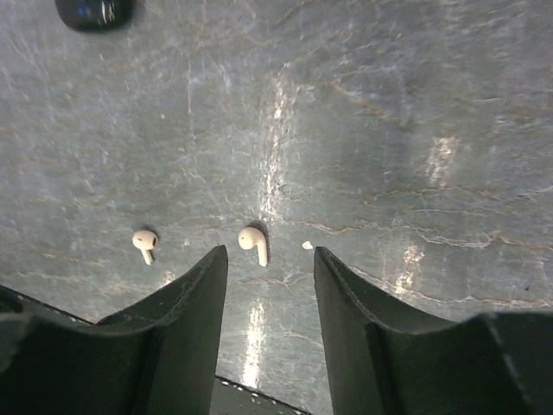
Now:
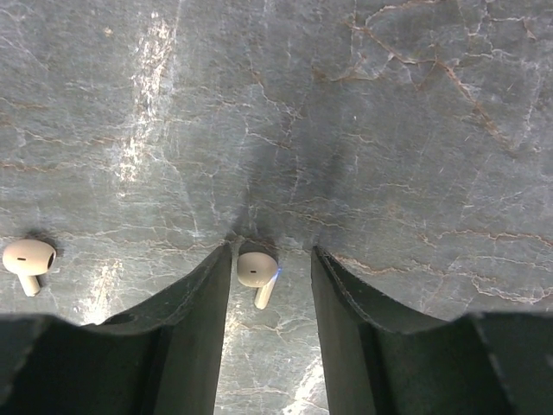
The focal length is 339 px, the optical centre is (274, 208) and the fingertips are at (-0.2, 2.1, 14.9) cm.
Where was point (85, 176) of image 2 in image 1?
[164, 192]
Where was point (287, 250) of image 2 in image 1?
[274, 222]
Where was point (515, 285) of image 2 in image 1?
[458, 232]
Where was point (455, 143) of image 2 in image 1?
[359, 130]
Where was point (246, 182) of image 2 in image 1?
[240, 181]
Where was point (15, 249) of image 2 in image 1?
[136, 234]
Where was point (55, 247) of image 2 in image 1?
[157, 234]
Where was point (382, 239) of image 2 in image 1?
[333, 206]
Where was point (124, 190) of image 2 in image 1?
[182, 196]
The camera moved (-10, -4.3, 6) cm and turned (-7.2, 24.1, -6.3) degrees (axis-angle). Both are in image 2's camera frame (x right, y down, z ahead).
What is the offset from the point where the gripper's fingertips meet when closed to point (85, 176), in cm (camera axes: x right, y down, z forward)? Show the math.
Same point in image 1: (164, 192)
Lens distortion: small
Without the rotation = (164, 192) rotated by (7.2, -24.1, 6.3) degrees = (-30, 112)
Disparity in x = -30 − 85 = -115 px
Pixels from centre = -30 − 274 = -304 px
Depth = (focal length × move right − pixels from centre × move ahead) / disparity = (339 × (-10) − (-304) × 6) / (-115) = (-3390 − (-1824)) / (-115) = -1566 / (-115) = 13.6 cm
Right of the camera = (x − centre x) × depth / focal length = (85 − 274) × 13.6 / 339 = -7.6 cm
Down from the camera = (y − centre y) × depth / focal length = (176 − 208) × 13.6 / 339 = -1.3 cm
From the fingertips = (right, down, depth) − fingertips = (-7.6, -1.3, 13.6) − (-0.2, 2.1, 14.9) = (-7.4, -3.4, -1.3) cm
Between the fingers? no
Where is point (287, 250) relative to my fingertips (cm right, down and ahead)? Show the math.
Same point in image 1: (274, 222)
Lens distortion: small
Without the rotation = (274, 222) rotated by (7.2, -24.1, 6.3) degrees = (123, 169)
Disparity in x = 123 − 287 = -164 px
Pixels from centre = 123 − 274 = -151 px
Depth = (focal length × move right − pixels from centre × move ahead) / disparity = (339 × (-10) − (-151) × 6) / (-164) = (-3390 − (-906)) / (-164) = -2484 / (-164) = 15.1 cm
Right of the camera = (x − centre x) × depth / focal length = (287 − 274) × 15.1 / 339 = 0.6 cm
Down from the camera = (y − centre y) × depth / focal length = (250 − 208) × 15.1 / 339 = 1.9 cm
From the fingertips = (right, down, depth) − fingertips = (0.6, 1.9, 15.1) − (-0.2, 2.1, 14.9) = (0.8, -0.2, 0.2) cm
Between the fingers? yes
